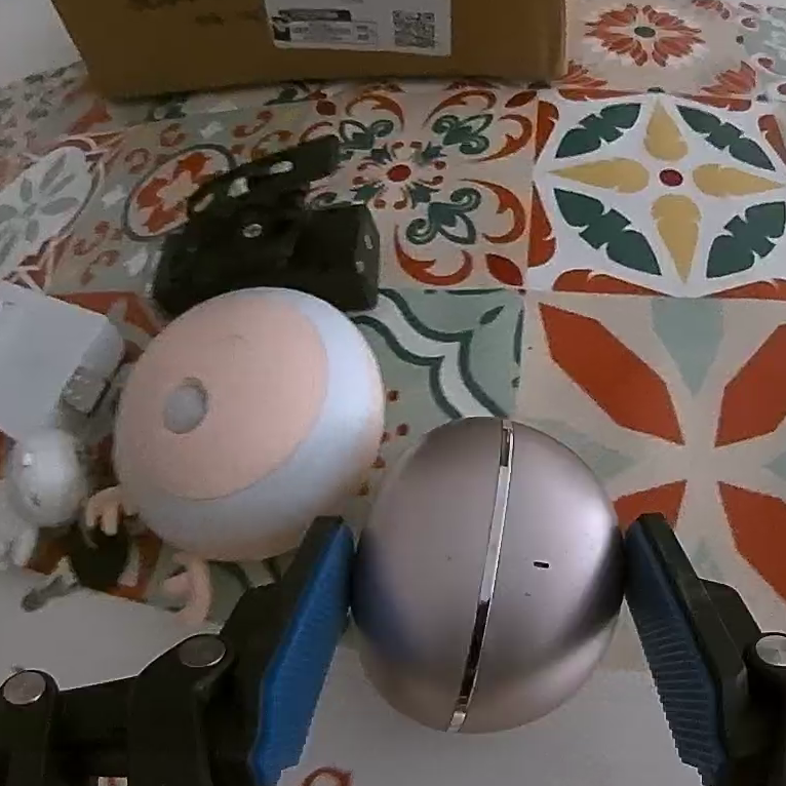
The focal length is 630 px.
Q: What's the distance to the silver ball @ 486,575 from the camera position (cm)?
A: ~10.4 centimetres
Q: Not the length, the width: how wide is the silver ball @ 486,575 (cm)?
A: ~4.9 centimetres
